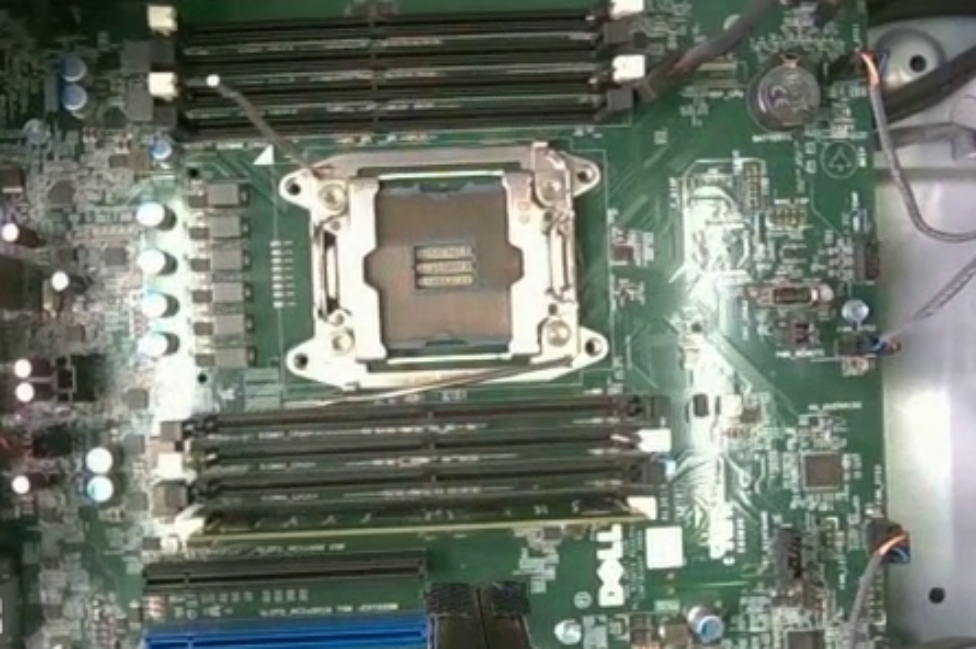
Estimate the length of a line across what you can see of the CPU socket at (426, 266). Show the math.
Physical size ≈ 8.3 cm
Edges: (314, 272), (575, 259)
Size in the image = √((575 - 314)² + (272 - 259)²) = 261 px
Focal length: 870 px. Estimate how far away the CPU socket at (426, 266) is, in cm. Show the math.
Distance = focal length × physical size / size in the image = 870 × 8.3 / 261 = 27.7 cm
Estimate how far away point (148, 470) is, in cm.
27.9
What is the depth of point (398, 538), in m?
0.280
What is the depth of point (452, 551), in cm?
28.1
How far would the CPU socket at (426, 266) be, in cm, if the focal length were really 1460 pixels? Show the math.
Distance = focal length × physical size / size in the image = 1460 × 8.3 / 261 = 46.4 cm
